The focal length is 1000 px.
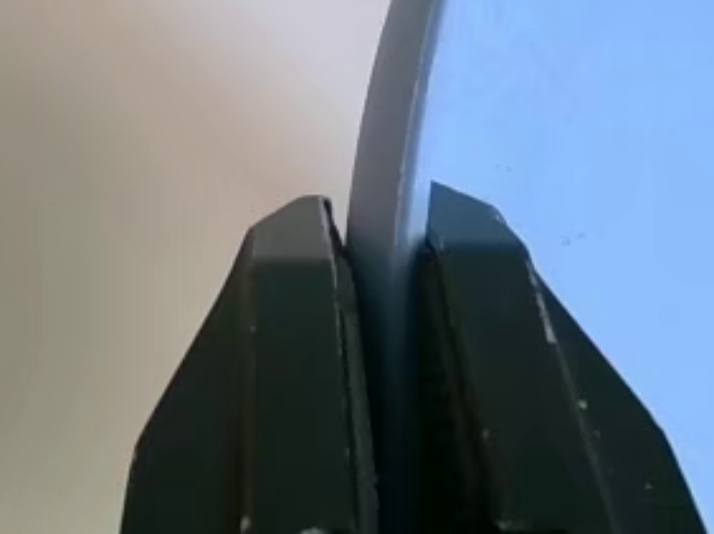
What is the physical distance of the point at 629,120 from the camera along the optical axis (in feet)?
0.470

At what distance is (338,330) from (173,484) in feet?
0.050

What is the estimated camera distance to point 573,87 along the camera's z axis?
0.444 ft

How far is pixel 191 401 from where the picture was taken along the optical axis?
0.228 ft

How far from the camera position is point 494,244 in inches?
3.13

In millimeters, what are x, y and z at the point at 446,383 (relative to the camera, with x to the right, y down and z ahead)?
(6, 8, 73)

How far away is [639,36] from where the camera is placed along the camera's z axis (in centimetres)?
14.5

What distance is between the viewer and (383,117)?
0.281ft

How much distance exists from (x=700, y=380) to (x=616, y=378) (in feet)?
0.246

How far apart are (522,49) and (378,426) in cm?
6.5

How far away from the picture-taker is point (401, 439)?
0.076 metres

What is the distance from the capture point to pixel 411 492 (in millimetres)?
74

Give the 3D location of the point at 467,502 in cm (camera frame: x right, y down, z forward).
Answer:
(0.7, 1.5, 6.7)

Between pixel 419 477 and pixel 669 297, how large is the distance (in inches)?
3.08

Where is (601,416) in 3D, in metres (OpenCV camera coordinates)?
(0.016, 0.010, 0.070)

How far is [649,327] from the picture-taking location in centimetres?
13.7

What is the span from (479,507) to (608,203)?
80 millimetres
